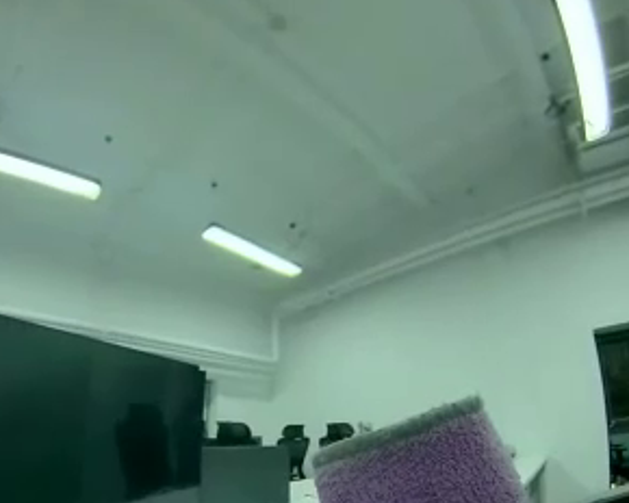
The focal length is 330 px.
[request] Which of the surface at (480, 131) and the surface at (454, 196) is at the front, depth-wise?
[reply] surface at (480, 131)
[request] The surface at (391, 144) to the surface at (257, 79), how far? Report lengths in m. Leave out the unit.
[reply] 1.29
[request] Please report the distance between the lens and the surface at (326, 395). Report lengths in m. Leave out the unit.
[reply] 3.82
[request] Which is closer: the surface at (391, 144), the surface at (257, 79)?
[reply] surface at (257, 79)
